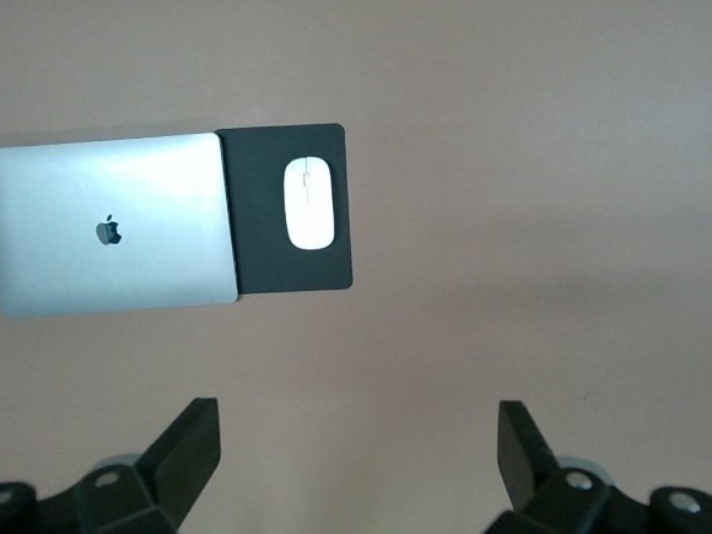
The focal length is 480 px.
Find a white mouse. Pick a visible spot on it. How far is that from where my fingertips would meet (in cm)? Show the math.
Where the fingertips would meet: pixel (358, 424), depth ≈ 16.4 cm
White mouse: pixel (306, 177), depth ≈ 58.6 cm
Ahead = object depth - fingertip depth = 58.6 - 16.4 = 42.2 cm
Right of the fingertips ≈ -9.0 cm
Down from the fingertips ≈ -14.5 cm
Total distance = sqrt(ahead^2 + right^2 + down^2) = sqrt(42.2^2 + (-9.0)^2 + (-14.5)^2) = 45.5 cm
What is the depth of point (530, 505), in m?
0.100
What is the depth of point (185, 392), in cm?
62.6
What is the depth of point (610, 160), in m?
0.599
